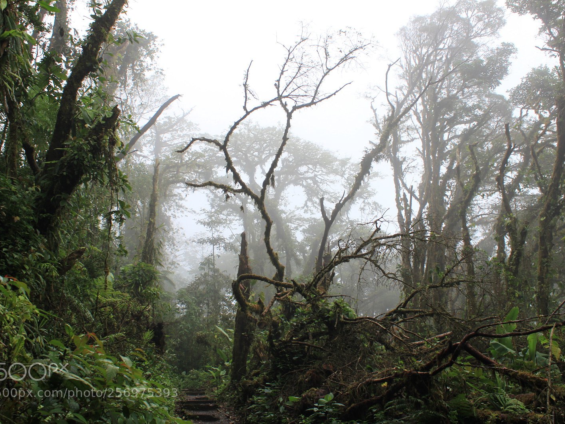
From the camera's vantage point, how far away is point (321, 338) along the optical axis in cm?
575

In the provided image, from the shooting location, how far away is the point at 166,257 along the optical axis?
26.4 metres

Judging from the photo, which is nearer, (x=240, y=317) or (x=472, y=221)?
(x=240, y=317)

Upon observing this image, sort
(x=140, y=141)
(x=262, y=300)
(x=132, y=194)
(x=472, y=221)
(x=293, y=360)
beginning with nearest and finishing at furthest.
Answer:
(x=293, y=360) → (x=262, y=300) → (x=132, y=194) → (x=472, y=221) → (x=140, y=141)

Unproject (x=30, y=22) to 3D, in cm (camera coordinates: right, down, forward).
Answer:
(-337, -253, 425)

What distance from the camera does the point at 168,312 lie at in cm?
1191

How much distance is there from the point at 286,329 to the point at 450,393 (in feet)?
12.2

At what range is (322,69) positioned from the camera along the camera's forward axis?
8.75 m

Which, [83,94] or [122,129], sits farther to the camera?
[122,129]

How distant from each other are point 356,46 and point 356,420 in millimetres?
8831

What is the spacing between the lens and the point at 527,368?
324 cm

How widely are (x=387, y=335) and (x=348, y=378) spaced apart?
1.18 m

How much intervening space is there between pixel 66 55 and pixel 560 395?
8609mm

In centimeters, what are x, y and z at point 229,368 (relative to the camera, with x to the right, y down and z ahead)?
(-144, 427, 856)

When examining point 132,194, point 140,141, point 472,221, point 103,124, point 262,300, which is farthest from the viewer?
point 140,141

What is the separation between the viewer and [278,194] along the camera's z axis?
1170 inches

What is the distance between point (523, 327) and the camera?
5.07 m

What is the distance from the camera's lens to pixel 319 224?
28.5m

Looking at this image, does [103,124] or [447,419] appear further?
[103,124]

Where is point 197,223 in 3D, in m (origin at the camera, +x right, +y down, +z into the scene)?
(-6.91, 0.95, 25.42)

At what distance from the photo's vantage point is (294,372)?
5.25 metres

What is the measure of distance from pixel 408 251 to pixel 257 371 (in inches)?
150

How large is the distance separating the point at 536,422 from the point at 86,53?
6.76m
